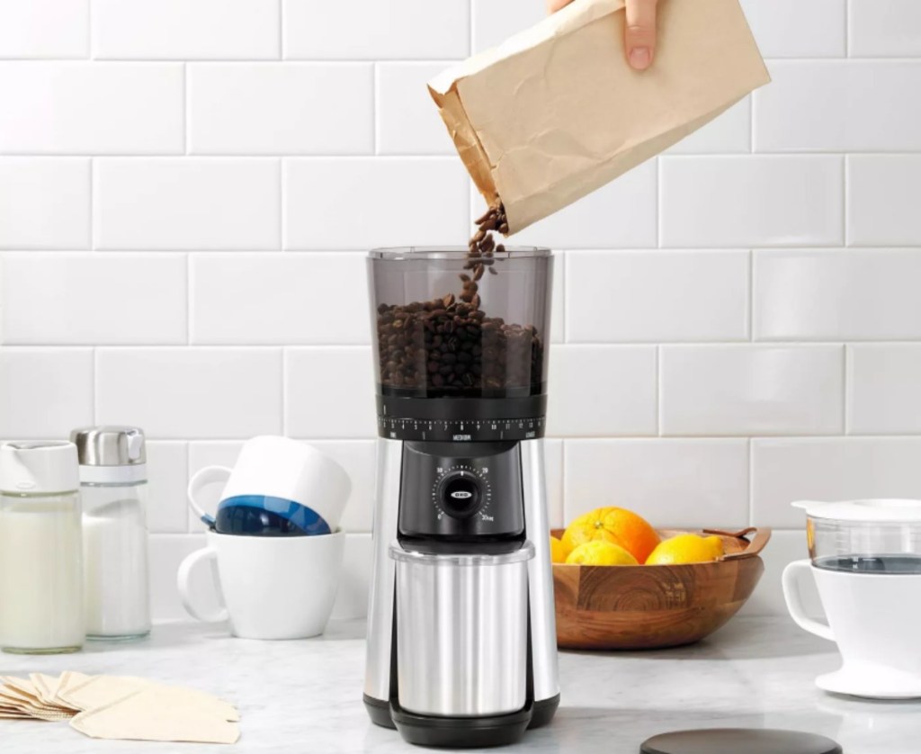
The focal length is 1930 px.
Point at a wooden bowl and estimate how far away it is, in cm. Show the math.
Position in the image: (656, 596)
Edges: (557, 623), (763, 570)
Span in the image = √((763 − 557)² + (623 − 570)²) = 213 px
Actual span ≈ 19.7 cm
Depth = focal length × actual span ÷ span in the image = 1930 × 19.7 ÷ 213 = 178.5 cm
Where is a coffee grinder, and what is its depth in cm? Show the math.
Position in the image: (460, 498)
Edges: (460, 248), (463, 746)
Span in the image = √((463 − 460)² + (746 − 248)²) = 498 px
Actual span ≈ 39.3 cm
Depth = focal length × actual span ÷ span in the image = 1930 × 39.3 ÷ 498 = 152.3 cm
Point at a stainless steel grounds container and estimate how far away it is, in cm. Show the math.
Position in the image: (461, 632)
Edges: (461, 555), (461, 715)
Span in the image = 715 − 555 = 160 px
Actual span ≈ 12.4 cm
Depth = focal length × actual span ÷ span in the image = 1930 × 12.4 ÷ 160 = 149.6 cm
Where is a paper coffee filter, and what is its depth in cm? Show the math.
Position in the image: (156, 719)
Edges: (70, 721), (237, 726)
Span in the image = √((237 − 70)² + (726 − 721)²) = 167 px
Actual span ≈ 13.6 cm
Depth = focal length × actual span ÷ span in the image = 1930 × 13.6 ÷ 167 = 157.2 cm
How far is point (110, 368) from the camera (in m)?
2.004
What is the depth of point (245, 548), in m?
1.838
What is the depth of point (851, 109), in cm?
201.1
